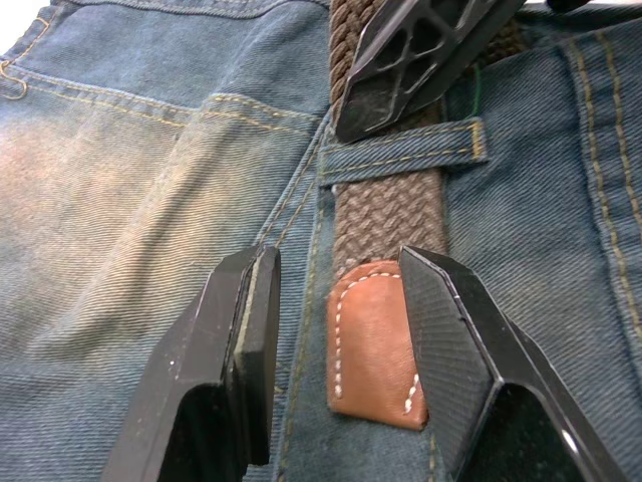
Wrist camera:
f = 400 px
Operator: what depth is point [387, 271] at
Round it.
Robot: approximately 4 in
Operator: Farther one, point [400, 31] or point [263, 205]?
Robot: point [263, 205]
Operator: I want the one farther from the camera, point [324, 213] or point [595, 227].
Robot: point [324, 213]
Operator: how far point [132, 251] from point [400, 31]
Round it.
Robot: approximately 4 in
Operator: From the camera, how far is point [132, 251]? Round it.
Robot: approximately 5 in
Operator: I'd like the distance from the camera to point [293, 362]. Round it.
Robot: approximately 4 in
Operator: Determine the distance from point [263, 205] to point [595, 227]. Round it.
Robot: approximately 4 in
